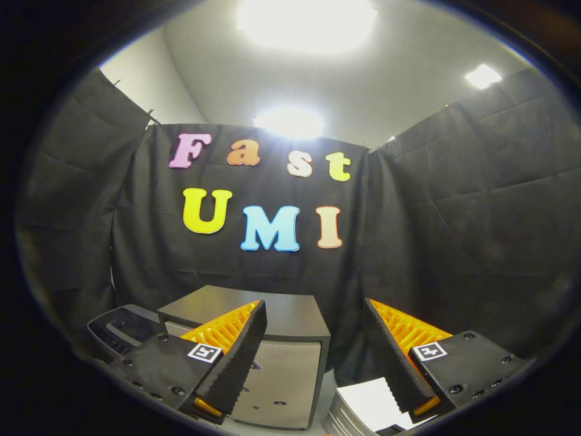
In the comparison between the low cabinet @ column 288, row 315 and point column 171, row 168, the closer to the camera is the low cabinet @ column 288, row 315.
The z-distance from the camera to point column 330, row 270 is 1.168 metres.
Of point column 183, row 310 and point column 201, row 131, the one sitting further away is point column 201, row 131.
The camera is separated from point column 351, row 275 by 1.175 metres.
The scene depth at point column 378, row 231 is 1.129 metres.
The vector from point column 201, row 131 to point column 330, row 270 has a length of 1.445 metres.
